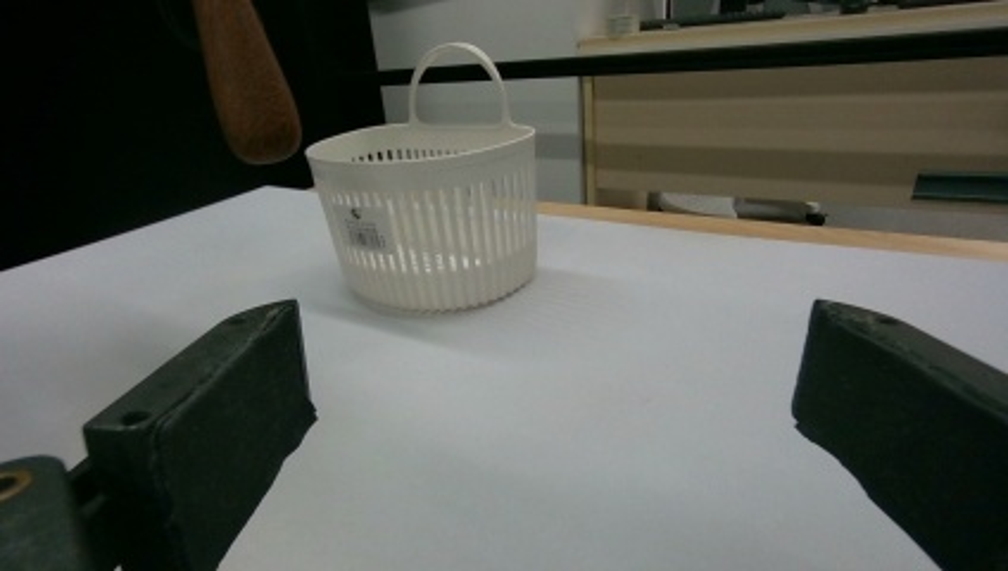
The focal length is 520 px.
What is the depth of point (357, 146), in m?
0.403
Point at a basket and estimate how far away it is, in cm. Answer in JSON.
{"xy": [424, 184], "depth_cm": 29.2}
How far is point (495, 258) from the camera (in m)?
0.327
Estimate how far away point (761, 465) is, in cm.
20.0
